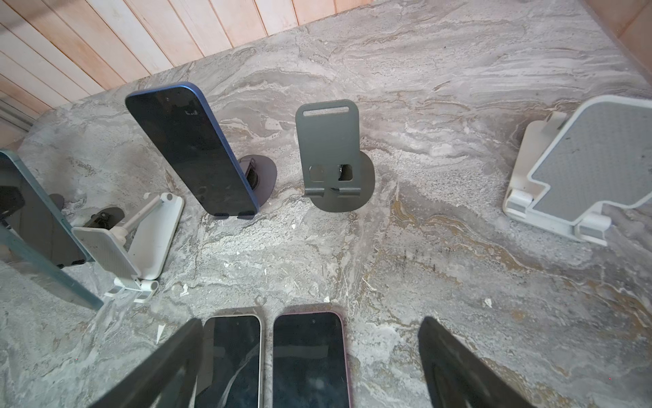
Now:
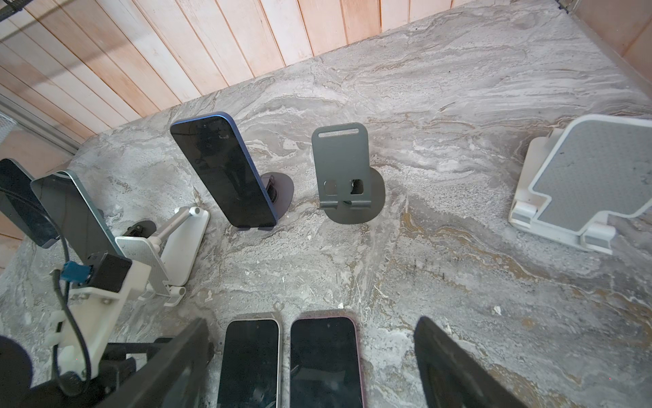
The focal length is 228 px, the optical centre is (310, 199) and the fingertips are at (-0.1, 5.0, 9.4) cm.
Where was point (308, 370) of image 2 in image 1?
[292, 367]
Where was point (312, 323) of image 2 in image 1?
[297, 319]
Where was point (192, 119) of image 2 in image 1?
[151, 90]
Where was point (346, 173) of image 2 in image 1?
[334, 157]
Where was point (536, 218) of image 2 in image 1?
[531, 207]
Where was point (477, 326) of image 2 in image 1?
[468, 319]
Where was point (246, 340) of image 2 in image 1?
[224, 337]
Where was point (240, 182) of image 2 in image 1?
[213, 165]
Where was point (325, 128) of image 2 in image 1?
[311, 105]
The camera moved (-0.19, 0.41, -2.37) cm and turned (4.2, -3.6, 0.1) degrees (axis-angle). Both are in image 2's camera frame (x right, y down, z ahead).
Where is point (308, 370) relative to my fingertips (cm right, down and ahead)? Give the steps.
Same point in image 1: (292, 367)
Lens distortion: small
Corrected for the turn = (292, 367) rotated by (-4.2, 3.6, -0.1) degrees = (306, 394)
Shift in y = 394 - 370 = 24 px
Pixels from centre = 394 - 199 = 195 px
Depth = (focal length * move down - pixels from centre * move ahead) / shift = (228 * 0.41 - 195 * (-2.37)) / 24 = (93.48 - (-462.15)) / 24 = 555.63 / 24 = 23.2 cm
Right of the camera: about -0.2 cm
Down from the camera: about 16.3 cm
Offset = (right, down, depth) - fingertips = (-0.2, 16.3, 23.2) - (-0.1, 5.0, 9.4) = (-0.1, 11.3, 13.8) cm
Between the fingers? no
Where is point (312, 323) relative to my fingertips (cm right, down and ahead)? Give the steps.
Same point in image 1: (297, 319)
Lens distortion: small
Corrected for the turn = (297, 319) rotated by (-4.2, 3.6, -0.1) degrees = (311, 341)
Shift in y = 341 - 323 = 18 px
Pixels from centre = 341 - 199 = 142 px
Depth = (focal length * move down - pixels from centre * move ahead) / shift = (228 * 0.41 - 142 * (-2.37)) / 18 = (93.48 - (-336.54)) / 18 = 430.02 / 18 = 23.9 cm
Right of the camera: about 0.3 cm
Down from the camera: about 12.2 cm
Offset = (right, down, depth) - fingertips = (0.3, 12.2, 23.9) - (-0.1, 5.0, 9.4) = (0.4, 7.2, 14.5) cm
Between the fingers? no
